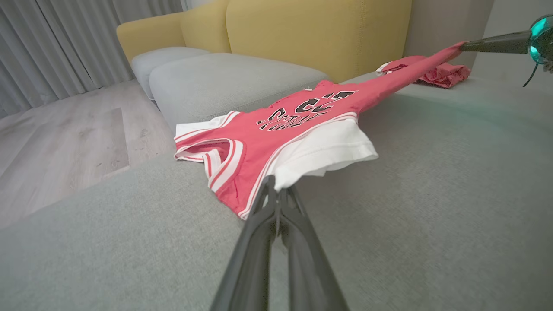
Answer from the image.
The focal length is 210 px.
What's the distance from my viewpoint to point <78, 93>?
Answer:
2.60 m
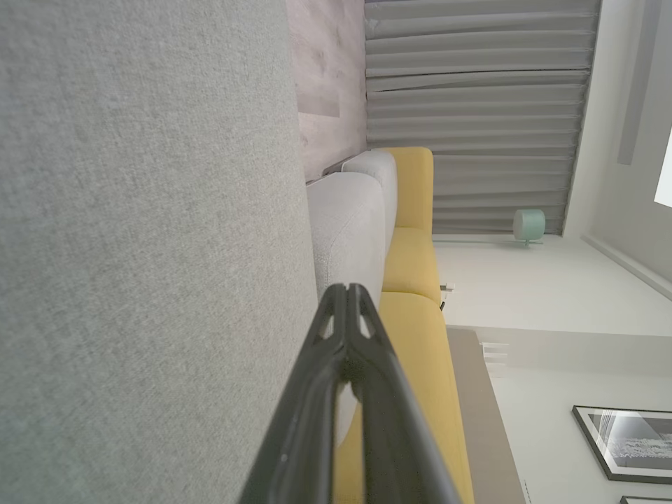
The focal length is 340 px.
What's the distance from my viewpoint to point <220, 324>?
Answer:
0.19 m
